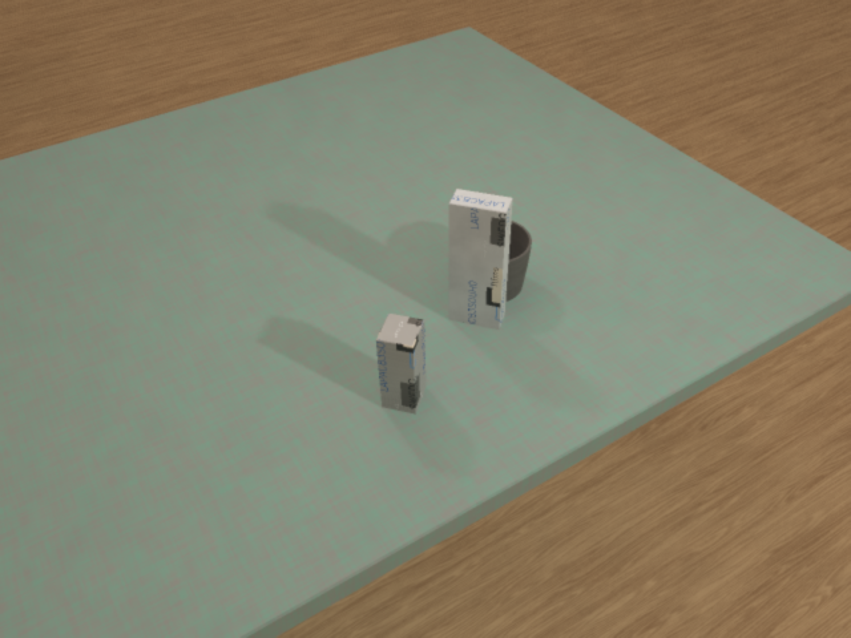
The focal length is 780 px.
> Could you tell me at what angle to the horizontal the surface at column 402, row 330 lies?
0 degrees
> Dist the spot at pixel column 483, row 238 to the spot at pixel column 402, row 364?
164 millimetres
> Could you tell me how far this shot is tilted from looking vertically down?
47 degrees
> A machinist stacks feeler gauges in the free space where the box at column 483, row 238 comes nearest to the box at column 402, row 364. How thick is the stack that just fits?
109 millimetres
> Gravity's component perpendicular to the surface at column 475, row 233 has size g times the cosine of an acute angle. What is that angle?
90 degrees
